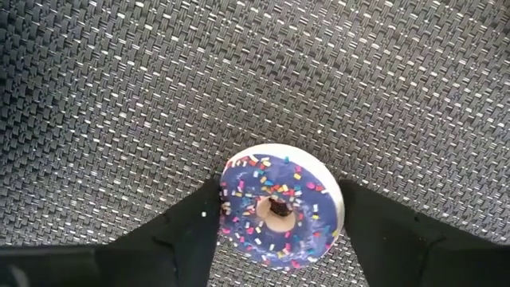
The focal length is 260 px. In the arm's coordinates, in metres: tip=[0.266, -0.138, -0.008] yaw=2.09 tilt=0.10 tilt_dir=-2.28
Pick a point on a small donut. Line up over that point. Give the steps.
Small donut: pixel (282, 207)
Where the gripper would land: (282, 191)
Error right in the picture ≈ -0.001 m
Error up in the picture ≈ 0.000 m
Picture right, in the arm's axes = (cos(yaw), sin(yaw)) = (cos(2.09), sin(2.09)) = (-0.496, 0.868)
Picture up, in the arm's axes = (-sin(yaw), cos(yaw)) = (-0.868, -0.496)
Move = error right × picture right + error up × picture up = -0.001 × (-0.496, 0.868) + 0.000 × (-0.868, -0.496) = (0.000, -0.001) m
Target = tip + move = (0.266, -0.138) + (0.000, -0.001) = (0.266, -0.139) m
Distance to move = √(0.000² + (-0.001)²) = 0.001 m
Lined up before moving (within 0.02 m)? 0.001 < 0.02, so yes
